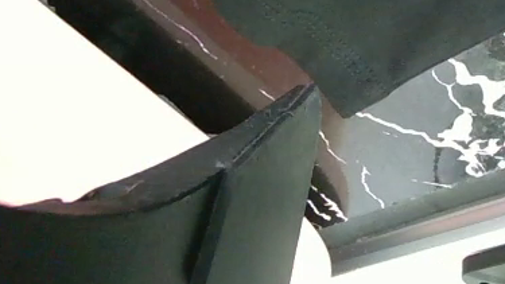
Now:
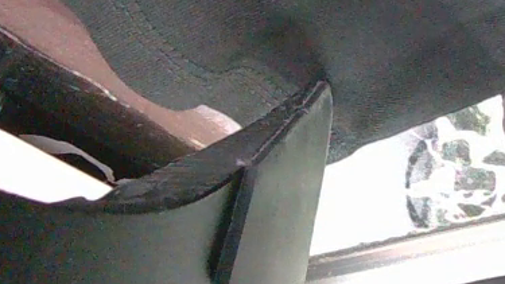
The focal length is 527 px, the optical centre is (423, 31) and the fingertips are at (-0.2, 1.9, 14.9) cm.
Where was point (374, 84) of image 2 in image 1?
[405, 27]
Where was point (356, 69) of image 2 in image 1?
[391, 13]
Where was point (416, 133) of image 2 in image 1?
[439, 79]
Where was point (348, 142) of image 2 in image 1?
[385, 82]
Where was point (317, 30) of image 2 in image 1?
out of view
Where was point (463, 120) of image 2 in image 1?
[476, 65]
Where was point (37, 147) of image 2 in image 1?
[143, 84]
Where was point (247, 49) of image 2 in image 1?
out of view
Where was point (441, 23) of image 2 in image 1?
out of view
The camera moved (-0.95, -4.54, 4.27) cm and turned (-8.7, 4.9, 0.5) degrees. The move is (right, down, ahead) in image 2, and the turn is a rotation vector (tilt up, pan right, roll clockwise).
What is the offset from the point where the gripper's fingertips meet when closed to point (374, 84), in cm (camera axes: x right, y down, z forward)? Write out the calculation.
Same point in image 1: (405, 27)
Lens distortion: small
Corrected for the turn = (405, 27) rotated by (8.7, -4.9, -0.5) degrees = (359, -54)
Disparity in y = -54 - 84 = -138 px
Pixels from centre = -54 - 31 = -85 px
Depth = (focal length * move down - pixels from centre * move ahead) / disparity = (527 * (-4.54) - (-85) * 4.27) / (-138) = (-2392.58 - (-362.95)) / (-138) = -2029.63 / (-138) = 14.7 cm
Right of the camera = (x - centre x) * depth / focal length = (374 - 423) * 14.7 / 527 = -1.4 cm
Down from the camera = (y - centre y) * depth / focal length = (84 - 31) * 14.7 / 527 = 1.5 cm
From the fingertips = (right, down, depth) - fingertips = (-1.4, 1.5, 14.7) - (-0.2, 1.9, 14.9) = (-1.2, -0.4, -0.2) cm
Between the fingers? yes
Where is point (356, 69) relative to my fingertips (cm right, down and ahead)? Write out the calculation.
Same point in image 1: (391, 13)
Lens distortion: small
Corrected for the turn = (391, 13) rotated by (8.7, -4.9, -0.5) degrees = (344, -68)
Disparity in y = -68 - 69 = -137 px
Pixels from centre = -68 - 31 = -99 px
Depth = (focal length * move down - pixels from centre * move ahead) / disparity = (527 * (-4.54) - (-99) * 4.27) / (-137) = (-2392.58 - (-422.73)) / (-137) = -1969.85 / (-137) = 14.4 cm
Right of the camera = (x - centre x) * depth / focal length = (356 - 423) * 14.4 / 527 = -1.8 cm
Down from the camera = (y - centre y) * depth / focal length = (69 - 31) * 14.4 / 527 = 1.0 cm
From the fingertips = (right, down, depth) - fingertips = (-1.8, 1.0, 14.4) - (-0.2, 1.9, 14.9) = (-1.6, -0.9, -0.5) cm
Between the fingers? yes
